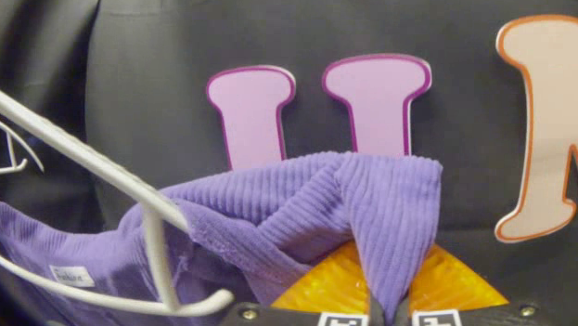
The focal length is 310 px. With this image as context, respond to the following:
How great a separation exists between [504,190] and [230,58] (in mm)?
399

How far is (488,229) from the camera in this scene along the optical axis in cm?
29.6

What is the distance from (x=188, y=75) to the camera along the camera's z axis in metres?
0.424

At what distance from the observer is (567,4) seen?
176 mm

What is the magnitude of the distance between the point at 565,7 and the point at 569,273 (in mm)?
425

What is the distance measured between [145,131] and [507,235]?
55.5 cm

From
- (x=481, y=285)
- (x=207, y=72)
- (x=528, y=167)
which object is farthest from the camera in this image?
(x=207, y=72)

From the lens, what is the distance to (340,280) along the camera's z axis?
10.4cm

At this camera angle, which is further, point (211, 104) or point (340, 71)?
point (211, 104)

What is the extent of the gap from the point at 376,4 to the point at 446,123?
177 millimetres

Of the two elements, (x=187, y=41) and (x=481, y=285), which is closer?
(x=481, y=285)

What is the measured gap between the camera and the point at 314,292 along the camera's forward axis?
0.099 metres

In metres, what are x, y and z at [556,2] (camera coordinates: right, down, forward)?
(0.288, -0.199, 0.182)

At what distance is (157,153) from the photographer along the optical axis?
47.1 cm

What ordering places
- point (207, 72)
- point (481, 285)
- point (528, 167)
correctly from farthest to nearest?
1. point (207, 72)
2. point (528, 167)
3. point (481, 285)

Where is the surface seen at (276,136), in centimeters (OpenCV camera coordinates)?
(-1.6, -3.8, 37.8)

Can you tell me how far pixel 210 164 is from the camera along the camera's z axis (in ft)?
1.456

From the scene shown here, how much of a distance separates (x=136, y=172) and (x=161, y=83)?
0.580 feet

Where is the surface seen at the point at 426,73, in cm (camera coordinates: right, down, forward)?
(13.8, -10.2, 26.5)

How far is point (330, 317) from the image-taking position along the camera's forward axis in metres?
0.078

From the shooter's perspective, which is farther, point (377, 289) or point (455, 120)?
point (455, 120)

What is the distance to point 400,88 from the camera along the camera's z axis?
28.1 cm

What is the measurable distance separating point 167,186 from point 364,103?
36.4cm
